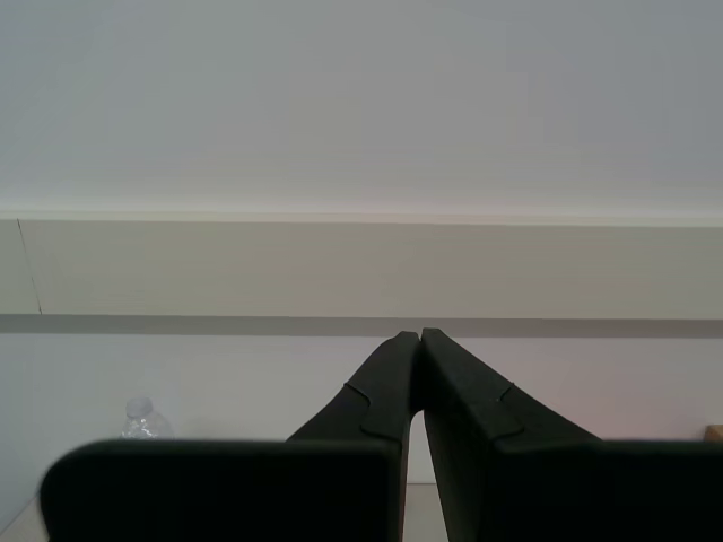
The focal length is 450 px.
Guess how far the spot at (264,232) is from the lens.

The estimated depth of the spot at (264,232) from the camera is 370 mm.

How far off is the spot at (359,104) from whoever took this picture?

The spot at (359,104) sits 348 mm from the camera.

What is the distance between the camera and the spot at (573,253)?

The camera sees the spot at (573,253) at a depth of 376 mm.

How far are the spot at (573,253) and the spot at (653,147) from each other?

A straight line from the spot at (573,253) to the spot at (653,147) would be 107 mm long.

